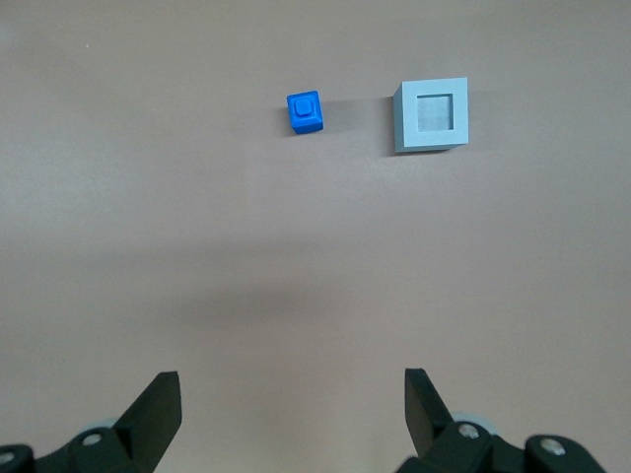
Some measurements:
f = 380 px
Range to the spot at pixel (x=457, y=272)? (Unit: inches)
24.4
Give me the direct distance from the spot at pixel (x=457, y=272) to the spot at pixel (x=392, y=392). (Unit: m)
0.230
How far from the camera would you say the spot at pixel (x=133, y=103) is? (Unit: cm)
60.7
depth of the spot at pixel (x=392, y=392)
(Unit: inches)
25.2
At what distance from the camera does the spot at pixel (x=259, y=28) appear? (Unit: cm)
59.4
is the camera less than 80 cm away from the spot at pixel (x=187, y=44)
Yes
